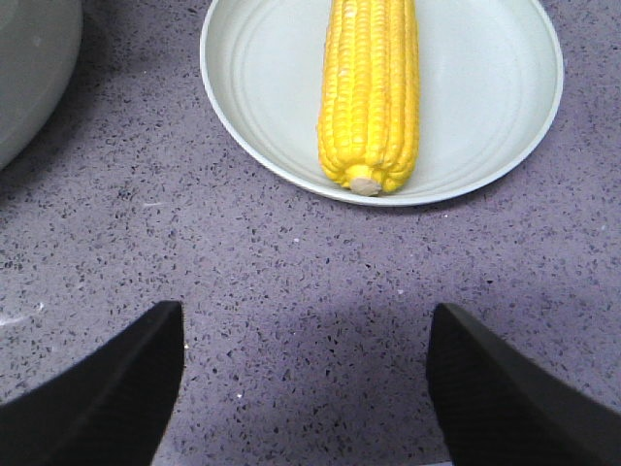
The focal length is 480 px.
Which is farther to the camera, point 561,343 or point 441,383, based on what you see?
point 561,343

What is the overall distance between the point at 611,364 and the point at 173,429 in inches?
7.78

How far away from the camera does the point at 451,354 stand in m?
0.105

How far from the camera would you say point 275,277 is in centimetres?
23.2

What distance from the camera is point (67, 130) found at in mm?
265

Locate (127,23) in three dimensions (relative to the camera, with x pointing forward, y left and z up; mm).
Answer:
(299, 113, 119)

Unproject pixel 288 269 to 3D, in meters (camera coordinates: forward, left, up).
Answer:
(0.233, 0.010, -0.026)

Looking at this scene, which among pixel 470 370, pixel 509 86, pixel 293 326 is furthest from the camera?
pixel 509 86

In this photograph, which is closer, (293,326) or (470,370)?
(470,370)

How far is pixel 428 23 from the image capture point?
296mm

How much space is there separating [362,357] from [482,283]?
0.070 meters

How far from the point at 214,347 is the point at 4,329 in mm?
96

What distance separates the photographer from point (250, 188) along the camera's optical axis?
0.251 metres

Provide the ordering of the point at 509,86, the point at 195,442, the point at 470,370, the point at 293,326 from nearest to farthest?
1. the point at 470,370
2. the point at 195,442
3. the point at 293,326
4. the point at 509,86

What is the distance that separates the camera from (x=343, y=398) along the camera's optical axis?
21.0cm

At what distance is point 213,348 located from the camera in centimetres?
21.8

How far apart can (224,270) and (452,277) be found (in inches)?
4.36

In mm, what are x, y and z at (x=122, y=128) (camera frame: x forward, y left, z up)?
(266, 103, 49)

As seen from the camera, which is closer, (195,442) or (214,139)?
(195,442)

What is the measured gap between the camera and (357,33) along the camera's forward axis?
0.235m

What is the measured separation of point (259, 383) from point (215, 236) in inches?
2.91

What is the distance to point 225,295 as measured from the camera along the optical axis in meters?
0.227
